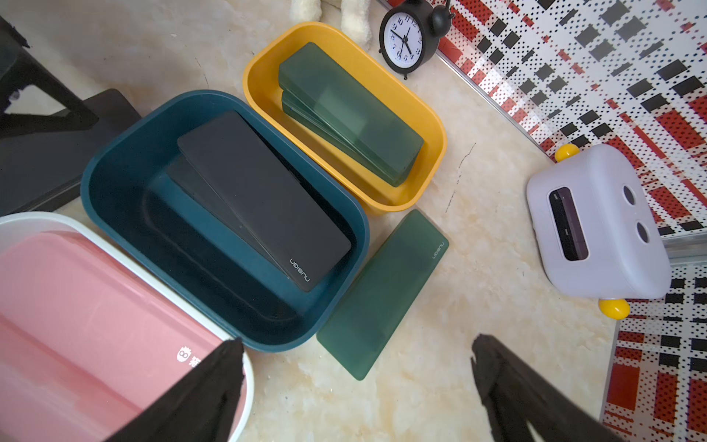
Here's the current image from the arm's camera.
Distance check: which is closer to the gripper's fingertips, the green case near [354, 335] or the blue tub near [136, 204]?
The green case

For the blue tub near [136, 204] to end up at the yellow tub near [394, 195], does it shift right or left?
Right

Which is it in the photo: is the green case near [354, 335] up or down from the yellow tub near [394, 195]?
Down

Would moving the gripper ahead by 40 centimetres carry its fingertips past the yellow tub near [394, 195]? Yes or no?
Yes

